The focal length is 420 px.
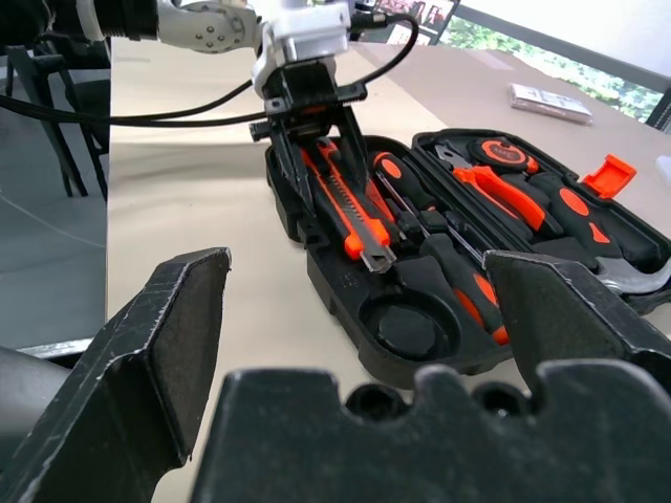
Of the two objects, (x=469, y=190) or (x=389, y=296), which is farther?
(x=469, y=190)

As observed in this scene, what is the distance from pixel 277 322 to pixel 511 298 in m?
0.174

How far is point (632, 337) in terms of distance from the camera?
0.059 metres

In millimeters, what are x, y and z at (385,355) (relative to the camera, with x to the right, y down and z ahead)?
(27, 56, 214)

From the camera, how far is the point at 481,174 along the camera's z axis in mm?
371

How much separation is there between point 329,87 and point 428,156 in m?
0.129

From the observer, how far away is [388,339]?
229mm

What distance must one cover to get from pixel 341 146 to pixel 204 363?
0.855 feet

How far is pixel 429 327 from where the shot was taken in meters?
0.241

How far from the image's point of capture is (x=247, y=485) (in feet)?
0.127

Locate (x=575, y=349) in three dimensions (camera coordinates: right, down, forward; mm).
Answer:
(40, 17, 68)

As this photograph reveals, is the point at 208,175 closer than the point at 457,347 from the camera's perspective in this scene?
No

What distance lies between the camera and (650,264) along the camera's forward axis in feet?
1.059

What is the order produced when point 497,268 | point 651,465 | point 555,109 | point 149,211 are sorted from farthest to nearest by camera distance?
point 555,109
point 149,211
point 497,268
point 651,465

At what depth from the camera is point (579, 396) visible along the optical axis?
0.047 m

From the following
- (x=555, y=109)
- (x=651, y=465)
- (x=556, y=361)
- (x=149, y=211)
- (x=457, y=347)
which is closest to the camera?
(x=651, y=465)

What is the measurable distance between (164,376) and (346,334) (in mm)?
191

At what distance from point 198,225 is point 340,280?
0.384 feet

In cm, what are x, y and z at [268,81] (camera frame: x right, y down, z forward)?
(-4.6, -12.0, 29.8)

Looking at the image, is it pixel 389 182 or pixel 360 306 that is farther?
pixel 389 182

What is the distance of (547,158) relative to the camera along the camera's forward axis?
1.348ft

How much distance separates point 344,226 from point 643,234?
25.3cm

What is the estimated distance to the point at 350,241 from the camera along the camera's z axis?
0.264 m
